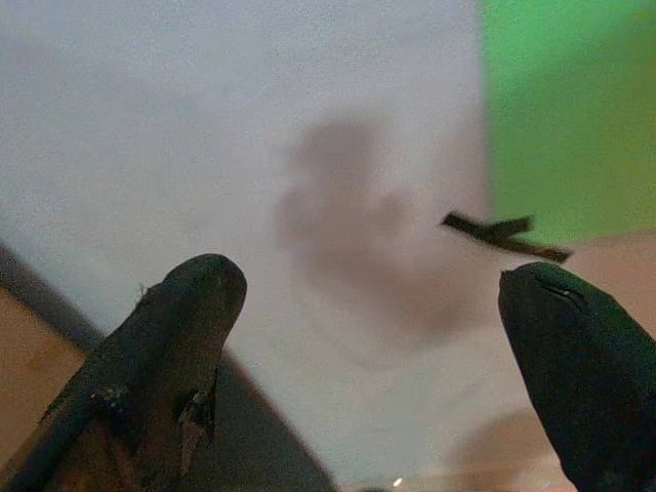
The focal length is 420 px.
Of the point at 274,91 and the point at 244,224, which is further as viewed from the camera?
the point at 244,224

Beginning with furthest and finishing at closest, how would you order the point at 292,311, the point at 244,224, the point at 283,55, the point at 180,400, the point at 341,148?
the point at 292,311 → the point at 244,224 → the point at 341,148 → the point at 283,55 → the point at 180,400

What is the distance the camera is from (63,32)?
0.248 metres

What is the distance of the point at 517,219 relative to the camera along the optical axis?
32.9 centimetres

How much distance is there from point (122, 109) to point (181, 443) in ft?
0.895

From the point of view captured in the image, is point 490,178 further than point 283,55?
Yes

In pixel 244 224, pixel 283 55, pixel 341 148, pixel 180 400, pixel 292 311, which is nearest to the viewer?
pixel 180 400

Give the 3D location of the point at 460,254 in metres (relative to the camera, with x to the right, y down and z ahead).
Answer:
(0.112, 0.008, 0.360)

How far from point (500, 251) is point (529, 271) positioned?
0.922ft

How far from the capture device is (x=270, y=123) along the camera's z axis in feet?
0.941

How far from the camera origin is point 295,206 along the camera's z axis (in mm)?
336

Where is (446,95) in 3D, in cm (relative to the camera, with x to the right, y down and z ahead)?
(7.4, -9.6, 26.8)

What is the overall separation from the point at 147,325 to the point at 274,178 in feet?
0.845

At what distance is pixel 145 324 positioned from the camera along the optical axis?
2.70 inches

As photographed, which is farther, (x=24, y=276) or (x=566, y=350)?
(x=24, y=276)

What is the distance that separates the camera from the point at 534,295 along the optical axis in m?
0.086

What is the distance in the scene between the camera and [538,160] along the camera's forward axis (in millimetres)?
294

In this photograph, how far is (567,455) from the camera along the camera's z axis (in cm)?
7.3

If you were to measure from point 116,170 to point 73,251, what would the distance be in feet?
0.369

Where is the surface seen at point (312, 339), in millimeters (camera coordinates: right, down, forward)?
(-21, 104, 460)

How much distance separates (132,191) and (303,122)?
5.91 inches

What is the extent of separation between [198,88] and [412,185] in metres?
0.165

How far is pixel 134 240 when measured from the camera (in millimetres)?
364
